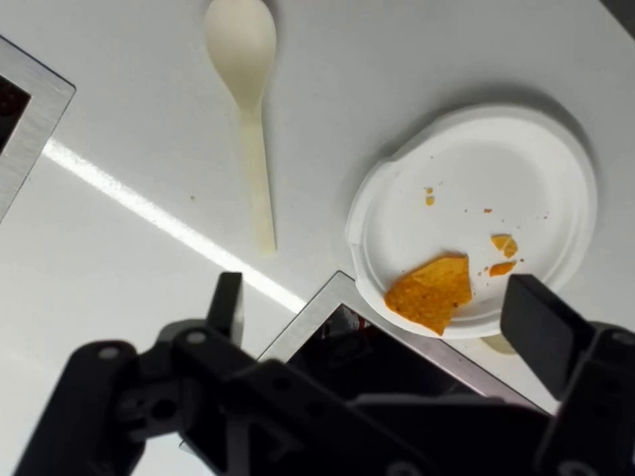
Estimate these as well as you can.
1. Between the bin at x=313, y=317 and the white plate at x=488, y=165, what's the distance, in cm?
14.3 cm
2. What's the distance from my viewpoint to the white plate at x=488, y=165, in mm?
That's 294 mm.
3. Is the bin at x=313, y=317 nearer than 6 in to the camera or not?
no
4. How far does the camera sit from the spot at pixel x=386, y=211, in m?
I'd say 0.295 m.
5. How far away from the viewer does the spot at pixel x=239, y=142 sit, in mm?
It's 268 mm away.
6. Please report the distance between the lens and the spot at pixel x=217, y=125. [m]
Estimated at 0.262 m.
